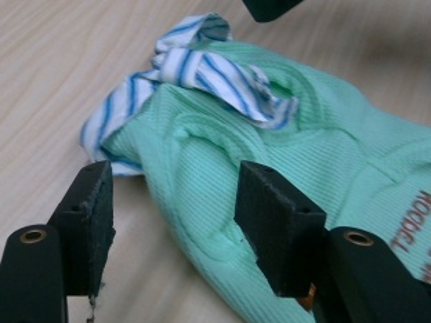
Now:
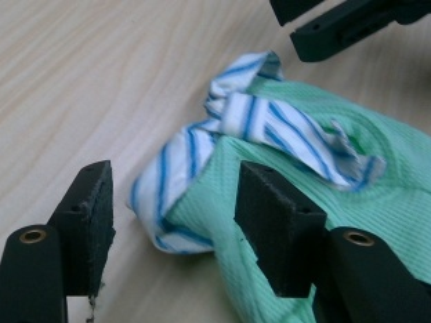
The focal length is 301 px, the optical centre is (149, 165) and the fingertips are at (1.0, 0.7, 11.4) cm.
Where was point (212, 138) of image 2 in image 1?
[152, 86]
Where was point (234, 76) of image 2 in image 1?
[176, 35]
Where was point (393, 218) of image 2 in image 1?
[313, 154]
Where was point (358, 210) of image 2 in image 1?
[283, 148]
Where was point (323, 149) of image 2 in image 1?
[247, 92]
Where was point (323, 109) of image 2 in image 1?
[258, 63]
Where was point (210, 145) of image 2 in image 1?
[149, 90]
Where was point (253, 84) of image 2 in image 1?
[196, 42]
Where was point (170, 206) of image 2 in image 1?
[108, 136]
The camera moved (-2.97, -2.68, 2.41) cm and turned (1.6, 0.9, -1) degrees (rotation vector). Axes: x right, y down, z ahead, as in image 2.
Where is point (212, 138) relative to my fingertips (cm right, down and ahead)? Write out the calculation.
Same point in image 1: (152, 86)
Lens distortion: small
Without the rotation = (152, 86) rotated by (-1.6, -0.9, 1) degrees = (149, 95)
Disparity in x = 149 - 212 = -63 px
Pixels from centre = 149 - 149 = 0 px
Depth = (focal length × move right - pixels from centre × move ahead) / disparity = (301 × (-2.97) - 0 × 2.41) / (-63) = (-893.97 - 0) / (-63) = -893.97 / (-63) = 14.2 cm
Right of the camera = (x - centre x) × depth / focal length = (212 - 149) × 14.2 / 301 = 3.0 cm
Down from the camera = (y - centre y) × depth / focal length = (138 - 165) × 14.2 / 301 = -1.3 cm
From the fingertips = (right, down, depth) - fingertips = (3.0, -1.3, 14.2) - (1.0, 0.7, 11.4) = (2.0, -2.0, 2.8) cm
Between the fingers? no
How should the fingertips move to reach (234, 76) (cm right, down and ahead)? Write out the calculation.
Same point in image 1: (176, 35)
Lens distortion: small
Without the rotation = (176, 35) rotated by (-1.6, -0.9, 1) degrees = (173, 45)
Disparity in x = 173 - 234 = -61 px
Pixels from centre = 173 - 149 = 24 px
Depth = (focal length × move right - pixels from centre × move ahead) / disparity = (301 × (-2.97) - 24 × 2.41) / (-61) = (-893.97 - 57.84) / (-61) = -951.81 / (-61) = 15.6 cm
Right of the camera = (x - centre x) × depth / focal length = (234 - 149) × 15.6 / 301 = 4.4 cm
Down from the camera = (y - centre y) × depth / focal length = (76 - 165) × 15.6 / 301 = -4.6 cm
From the fingertips = (right, down, depth) - fingertips = (4.4, -4.6, 15.6) - (1.0, 0.7, 11.4) = (3.4, -5.3, 4.2) cm
Between the fingers? no
